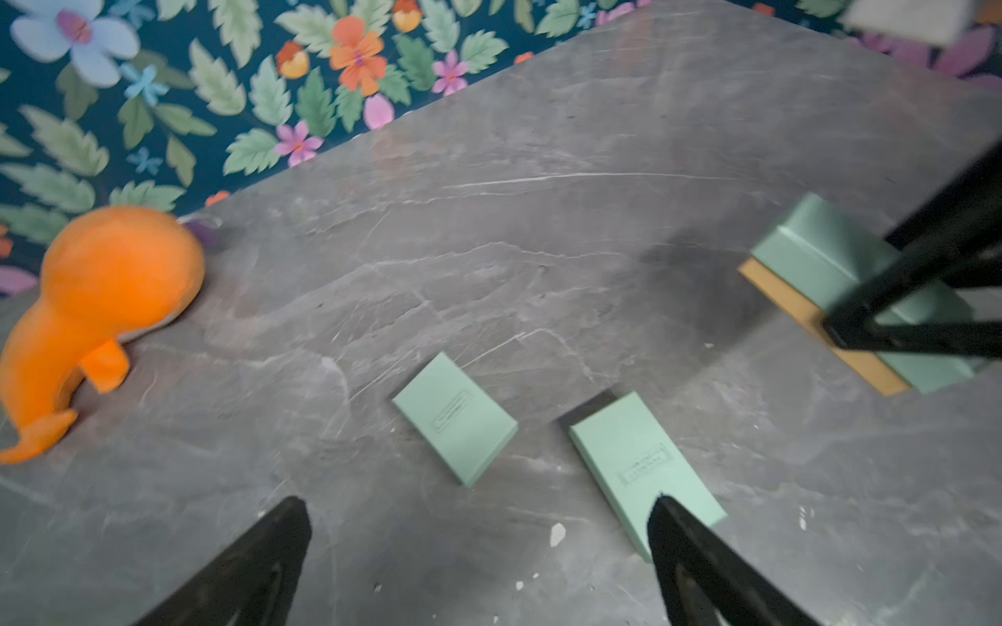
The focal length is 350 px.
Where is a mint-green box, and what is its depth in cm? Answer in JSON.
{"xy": [638, 466], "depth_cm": 21.3}
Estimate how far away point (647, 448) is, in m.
0.217
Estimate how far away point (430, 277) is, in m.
0.347
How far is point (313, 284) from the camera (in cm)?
36.3
